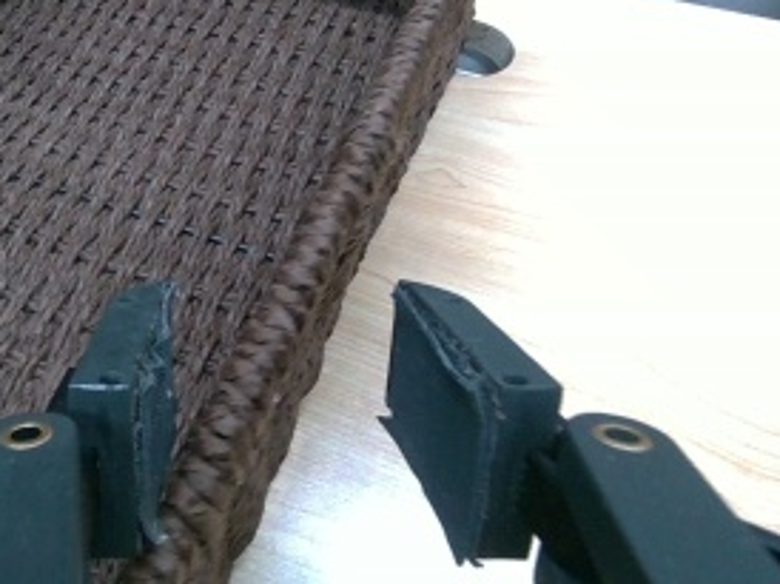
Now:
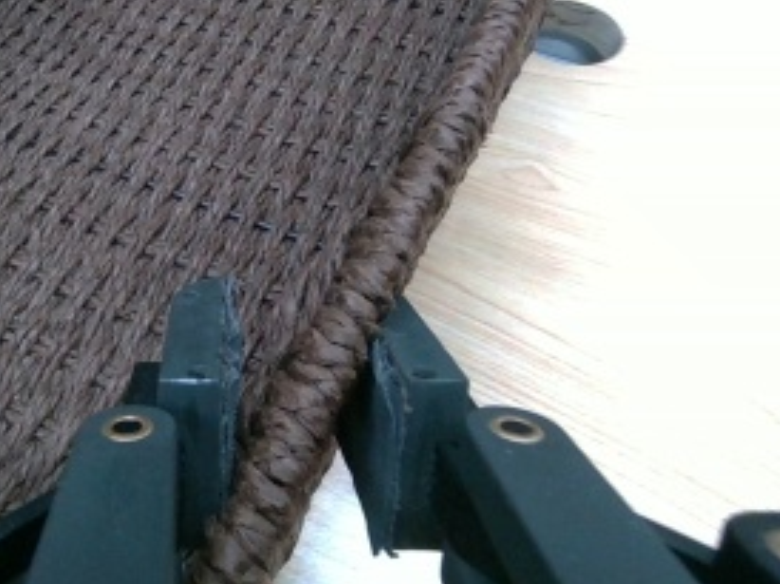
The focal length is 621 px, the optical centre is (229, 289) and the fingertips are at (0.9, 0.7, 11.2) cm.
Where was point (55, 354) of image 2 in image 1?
[25, 366]
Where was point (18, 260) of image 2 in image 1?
out of view
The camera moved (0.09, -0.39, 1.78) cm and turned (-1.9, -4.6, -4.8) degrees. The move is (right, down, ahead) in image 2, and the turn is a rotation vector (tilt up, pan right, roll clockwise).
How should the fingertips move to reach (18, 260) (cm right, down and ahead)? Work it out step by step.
In image 1: out of view, so can't triangulate
Depth by eye ≈ 19.6 cm
Right of the camera = (x - centre x) * depth / focal length = (18 - 229) * 19.6 / 621 = -6.7 cm
Down from the camera = (y - centre y) * depth / focal length = (260 - 289) * 19.6 / 621 = -0.9 cm
From the fingertips = (right, down, depth) - fingertips = (-6.7, -0.9, 19.6) - (0.9, 0.7, 11.2) = (-7.6, -1.6, 8.4) cm
Is that point where the fingertips would close? no
